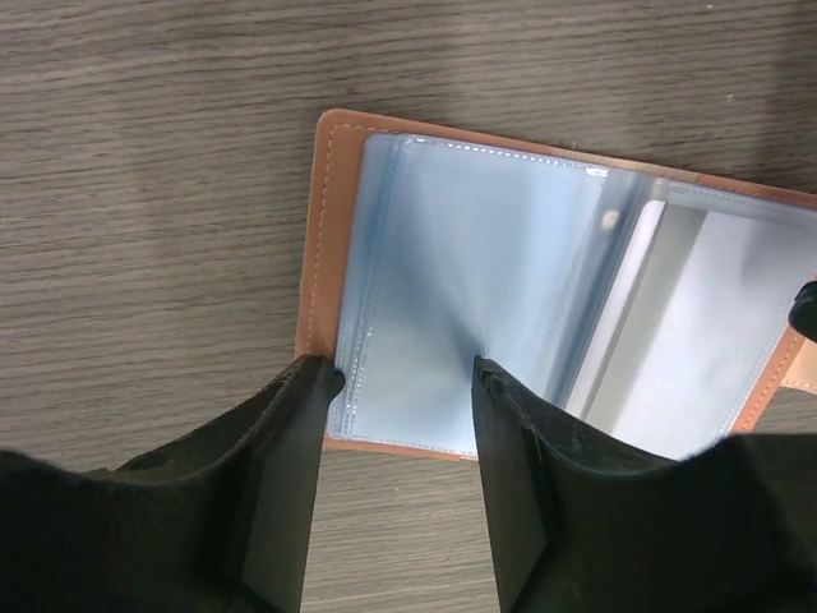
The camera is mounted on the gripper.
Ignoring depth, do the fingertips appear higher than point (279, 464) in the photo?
yes
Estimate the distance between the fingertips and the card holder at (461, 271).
3.5 centimeters
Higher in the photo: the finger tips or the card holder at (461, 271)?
the card holder at (461, 271)
